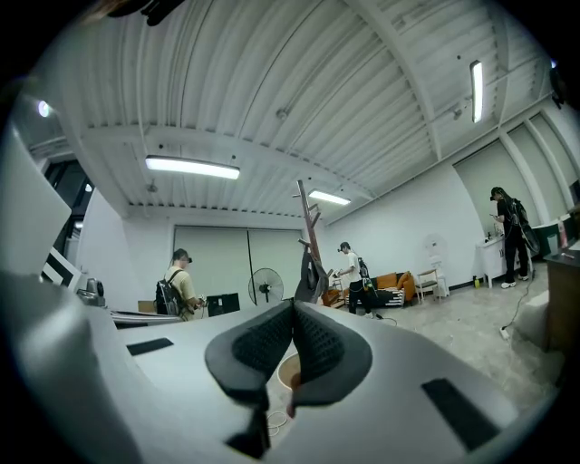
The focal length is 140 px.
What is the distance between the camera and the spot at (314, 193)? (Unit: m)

2.93

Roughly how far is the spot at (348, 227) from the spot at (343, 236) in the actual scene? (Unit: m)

0.43

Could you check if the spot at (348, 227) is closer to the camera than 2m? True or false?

false

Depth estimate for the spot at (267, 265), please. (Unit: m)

4.40

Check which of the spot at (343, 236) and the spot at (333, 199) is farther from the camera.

spot at (343, 236)

